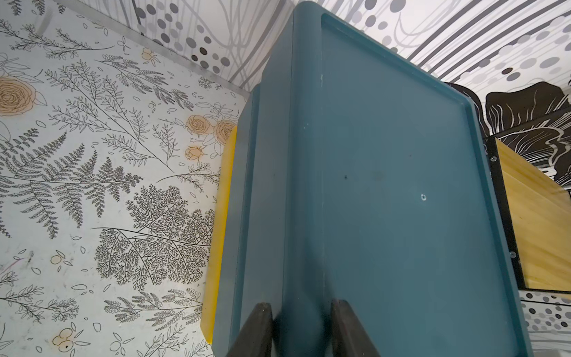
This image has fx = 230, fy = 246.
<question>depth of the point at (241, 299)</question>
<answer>It's roughly 5.5 in from the lens.</answer>
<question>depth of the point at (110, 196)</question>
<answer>It's roughly 10.1 in from the lens.</answer>
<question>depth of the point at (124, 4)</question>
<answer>It's roughly 11.8 in from the lens.</answer>
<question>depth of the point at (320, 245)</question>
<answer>It's roughly 3.8 in from the lens.</answer>
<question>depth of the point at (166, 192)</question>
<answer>It's roughly 11.1 in from the lens.</answer>
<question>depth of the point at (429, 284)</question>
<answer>It's roughly 5.1 in from the lens.</answer>
